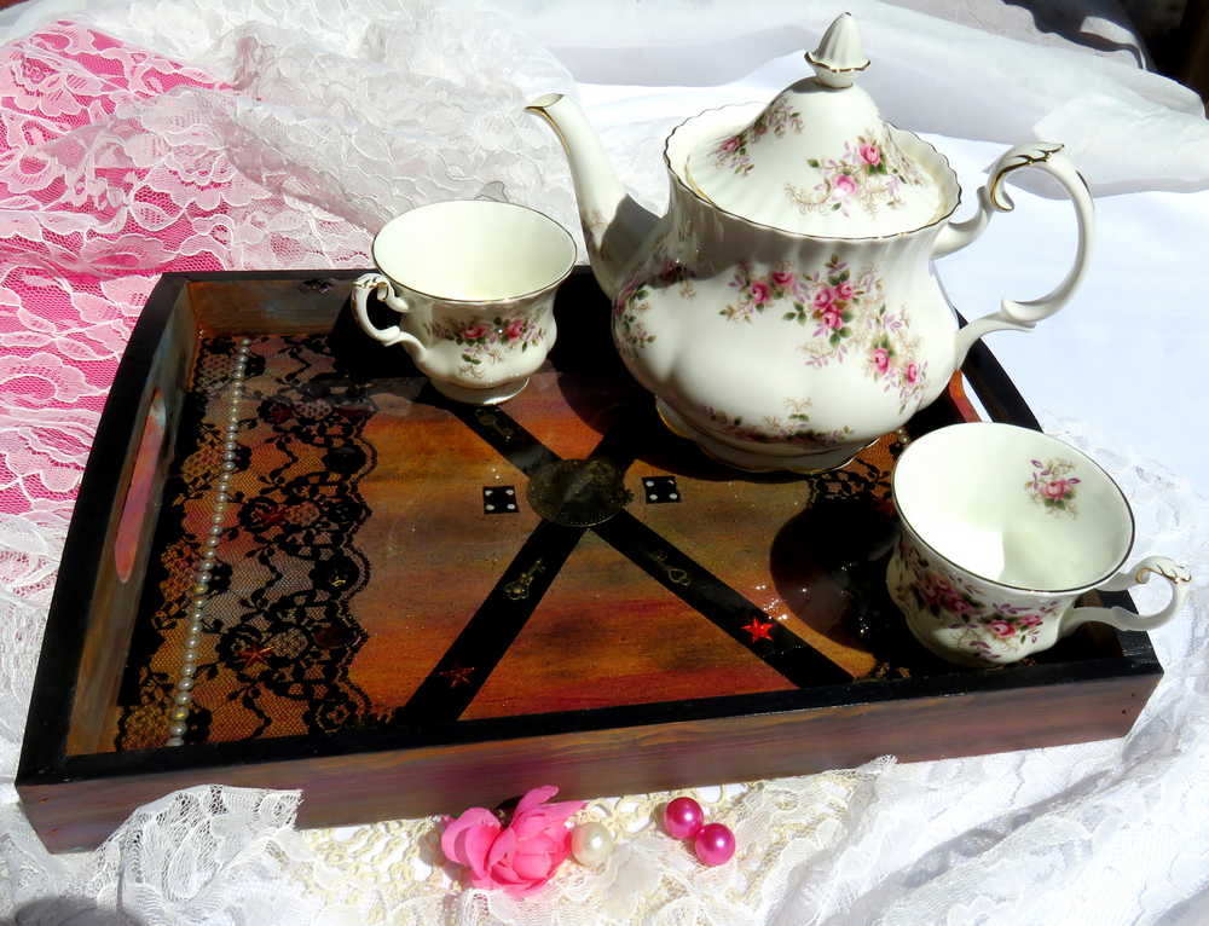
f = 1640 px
How wide do my fingers need to spread to hold the teapot lid?
[A] 4.9 cm
[B] 9.3 cm
B
Set the gripper width for the teacup @ [1012, 544]: how wide is it?
[A] 11.6 cm
[B] 18.2 cm
A
How far into the scene is the wooden serving tray, counting from the camera?
[A] 146.8 cm
[B] 97.3 cm
[C] 64.5 cm
[D] 42.8 cm
C
From this vantage point, how far off is the teapot lid?
[A] 38.2 cm
[B] 61.2 cm
B
What depth would a depth sensor at the camera report for the white teapot?
[A] 250.7 cm
[B] 124.1 cm
[C] 506.2 cm
[D] 61.5 cm
D
what length is the wooden serving tray
[A] 13.2 cm
[B] 19.4 cm
[C] 28.6 cm
[D] 42.1 cm
D
